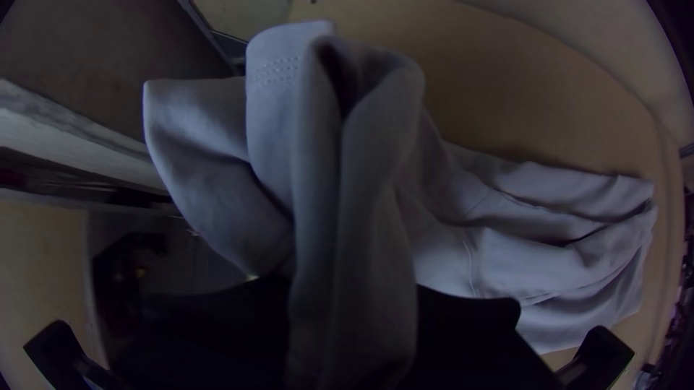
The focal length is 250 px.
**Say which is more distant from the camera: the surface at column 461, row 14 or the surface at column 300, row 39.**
surface at column 461, row 14

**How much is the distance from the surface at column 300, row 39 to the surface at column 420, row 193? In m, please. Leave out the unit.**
0.112

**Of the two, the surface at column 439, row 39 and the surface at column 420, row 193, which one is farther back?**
surface at column 439, row 39

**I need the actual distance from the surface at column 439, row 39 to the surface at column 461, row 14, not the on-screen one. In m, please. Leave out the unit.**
0.066

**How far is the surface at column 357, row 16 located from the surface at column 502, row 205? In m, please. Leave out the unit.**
0.230

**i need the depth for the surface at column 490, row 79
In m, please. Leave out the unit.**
0.188

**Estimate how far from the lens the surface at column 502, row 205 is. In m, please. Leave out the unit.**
0.147

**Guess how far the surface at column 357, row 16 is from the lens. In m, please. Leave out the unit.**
0.215

